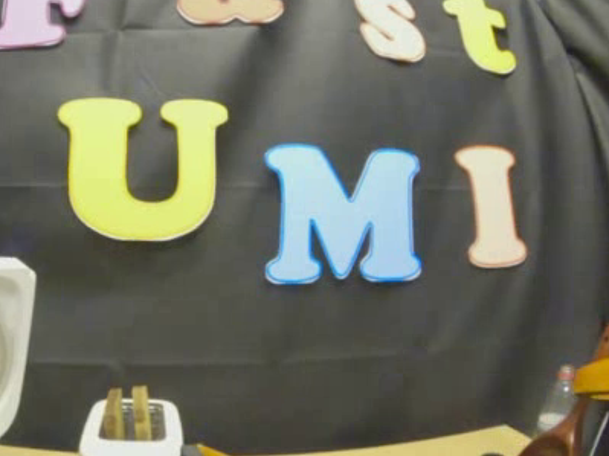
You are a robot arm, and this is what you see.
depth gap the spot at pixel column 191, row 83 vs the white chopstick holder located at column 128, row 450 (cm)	50
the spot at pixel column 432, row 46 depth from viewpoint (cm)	125
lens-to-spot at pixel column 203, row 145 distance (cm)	103
